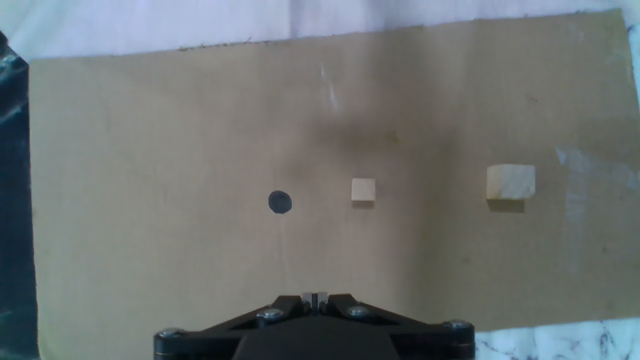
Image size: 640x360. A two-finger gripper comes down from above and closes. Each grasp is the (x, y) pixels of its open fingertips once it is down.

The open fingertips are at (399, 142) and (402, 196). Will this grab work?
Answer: No

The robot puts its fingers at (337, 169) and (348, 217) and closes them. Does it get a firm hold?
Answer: No

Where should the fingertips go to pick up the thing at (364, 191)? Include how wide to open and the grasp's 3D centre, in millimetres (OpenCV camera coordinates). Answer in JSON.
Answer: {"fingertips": [[340, 189], [383, 189]], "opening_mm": 40, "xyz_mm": [36, 13, 419]}

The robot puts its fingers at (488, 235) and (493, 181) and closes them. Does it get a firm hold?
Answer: No

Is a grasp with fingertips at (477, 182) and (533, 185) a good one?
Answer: Yes

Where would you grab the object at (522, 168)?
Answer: [[503, 210], [508, 157]]

